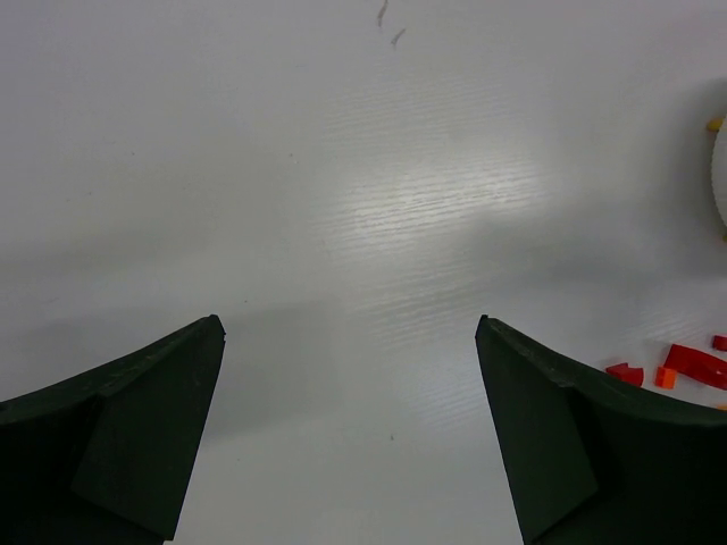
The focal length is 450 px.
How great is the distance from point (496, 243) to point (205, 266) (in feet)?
0.624

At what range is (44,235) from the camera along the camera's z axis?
0.244 metres

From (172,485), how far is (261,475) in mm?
186

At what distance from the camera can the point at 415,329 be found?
0.971ft

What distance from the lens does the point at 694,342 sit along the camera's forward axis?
1.142 ft

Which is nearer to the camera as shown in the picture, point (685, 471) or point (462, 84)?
point (685, 471)

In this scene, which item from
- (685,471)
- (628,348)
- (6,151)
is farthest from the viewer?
(628,348)

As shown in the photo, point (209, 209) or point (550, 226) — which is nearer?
point (209, 209)

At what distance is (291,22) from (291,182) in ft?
0.312

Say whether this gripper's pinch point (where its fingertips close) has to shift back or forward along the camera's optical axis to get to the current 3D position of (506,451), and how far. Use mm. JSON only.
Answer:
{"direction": "back", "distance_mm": 26}

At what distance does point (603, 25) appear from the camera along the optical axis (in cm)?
30.9

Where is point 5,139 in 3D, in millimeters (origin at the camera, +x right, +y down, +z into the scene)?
(-195, -72, 236)

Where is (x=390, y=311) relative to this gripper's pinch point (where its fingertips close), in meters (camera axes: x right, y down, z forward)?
(0.021, 0.007, 0.142)

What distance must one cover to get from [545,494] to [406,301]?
0.200 meters

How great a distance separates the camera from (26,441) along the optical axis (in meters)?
0.065

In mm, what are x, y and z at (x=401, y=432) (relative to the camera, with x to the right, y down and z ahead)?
(23, 107, 299)

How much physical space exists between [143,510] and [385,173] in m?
0.228

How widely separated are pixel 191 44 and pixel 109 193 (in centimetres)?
9.7

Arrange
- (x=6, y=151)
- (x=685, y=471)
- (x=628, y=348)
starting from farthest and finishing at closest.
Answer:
(x=628, y=348), (x=6, y=151), (x=685, y=471)

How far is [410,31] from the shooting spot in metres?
0.280

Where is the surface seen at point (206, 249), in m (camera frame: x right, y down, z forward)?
(-0.096, -0.014, 0.263)

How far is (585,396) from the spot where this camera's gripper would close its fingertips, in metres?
0.083

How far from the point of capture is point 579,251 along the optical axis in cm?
31.9

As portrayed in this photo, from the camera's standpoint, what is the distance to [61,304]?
0.248m

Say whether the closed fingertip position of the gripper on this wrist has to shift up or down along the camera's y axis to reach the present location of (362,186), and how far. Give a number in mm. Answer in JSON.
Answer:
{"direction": "up", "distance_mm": 73}

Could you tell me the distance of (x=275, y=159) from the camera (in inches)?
10.57

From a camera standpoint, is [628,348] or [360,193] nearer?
[360,193]
